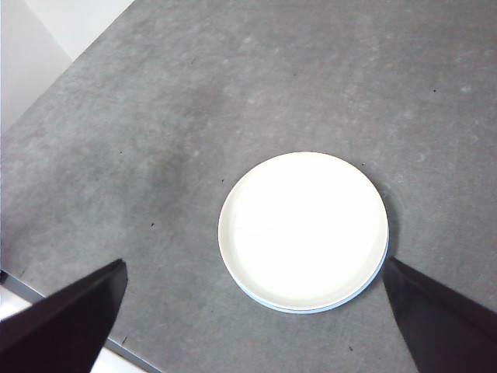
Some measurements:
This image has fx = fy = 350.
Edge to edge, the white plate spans 206 mm.
